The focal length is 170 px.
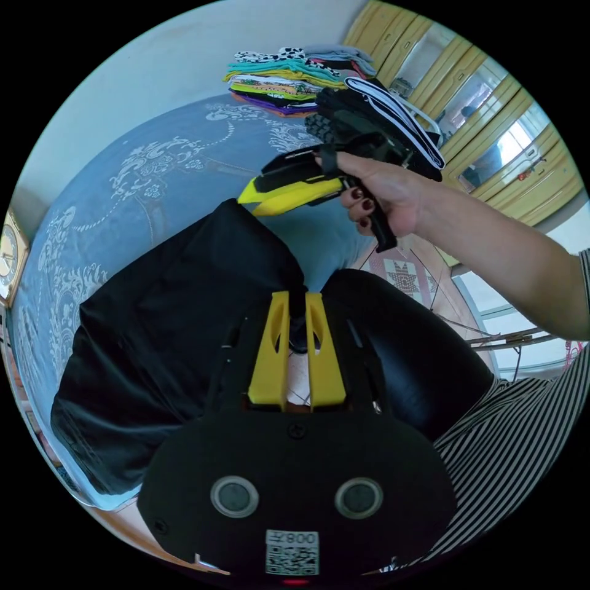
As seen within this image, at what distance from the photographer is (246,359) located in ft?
0.249

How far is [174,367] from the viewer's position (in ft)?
0.794

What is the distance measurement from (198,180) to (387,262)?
1.421 meters

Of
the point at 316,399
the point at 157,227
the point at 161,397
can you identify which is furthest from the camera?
the point at 157,227

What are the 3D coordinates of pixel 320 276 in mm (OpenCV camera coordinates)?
(46, -49, 349)

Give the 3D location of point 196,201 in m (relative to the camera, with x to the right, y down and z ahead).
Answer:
(-0.254, -0.249, 0.349)

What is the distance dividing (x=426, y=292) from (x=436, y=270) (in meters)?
0.423

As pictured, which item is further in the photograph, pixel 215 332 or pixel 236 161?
pixel 236 161

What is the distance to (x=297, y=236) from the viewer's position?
1.174ft

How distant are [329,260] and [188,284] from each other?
0.950 ft

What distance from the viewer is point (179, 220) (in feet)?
1.078

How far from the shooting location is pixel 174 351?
0.250 meters

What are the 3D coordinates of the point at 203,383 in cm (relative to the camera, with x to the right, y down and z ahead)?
(-16.1, 14.2, 24.8)

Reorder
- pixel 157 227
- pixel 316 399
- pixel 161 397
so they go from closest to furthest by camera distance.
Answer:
pixel 316 399 < pixel 161 397 < pixel 157 227

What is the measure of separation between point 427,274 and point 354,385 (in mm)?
1961

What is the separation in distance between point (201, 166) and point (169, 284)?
0.388 metres

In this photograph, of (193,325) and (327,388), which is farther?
(193,325)

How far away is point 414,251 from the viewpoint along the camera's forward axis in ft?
4.907

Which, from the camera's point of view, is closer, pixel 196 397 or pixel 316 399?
pixel 316 399

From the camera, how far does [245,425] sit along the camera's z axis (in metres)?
0.048

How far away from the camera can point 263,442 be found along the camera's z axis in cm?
4.3

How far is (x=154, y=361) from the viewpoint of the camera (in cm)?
23.5

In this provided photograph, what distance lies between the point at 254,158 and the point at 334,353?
60.0 cm
